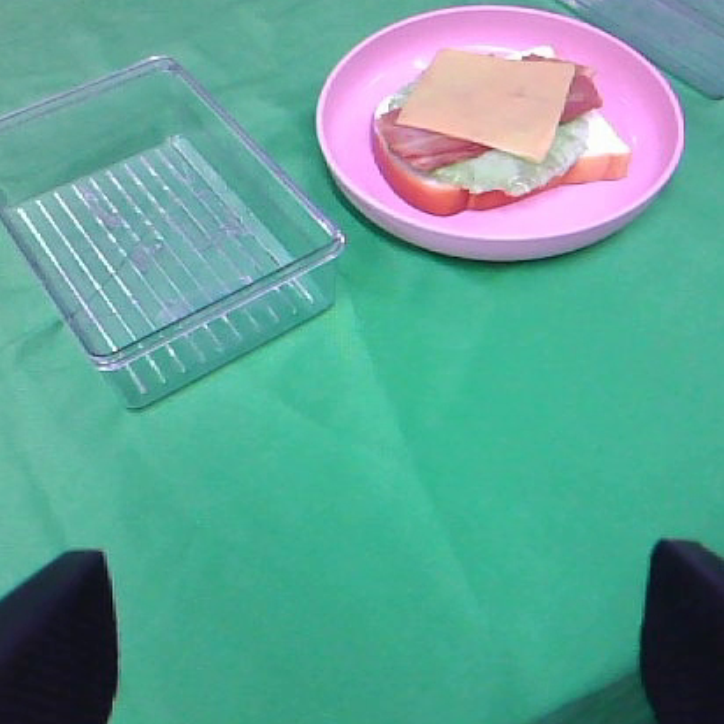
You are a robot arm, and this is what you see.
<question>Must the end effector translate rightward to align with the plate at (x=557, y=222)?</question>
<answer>yes</answer>
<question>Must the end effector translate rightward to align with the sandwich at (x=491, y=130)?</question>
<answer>yes</answer>
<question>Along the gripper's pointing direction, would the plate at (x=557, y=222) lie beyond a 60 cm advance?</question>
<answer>no</answer>
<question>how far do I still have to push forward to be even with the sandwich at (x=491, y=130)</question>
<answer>~16 in</answer>
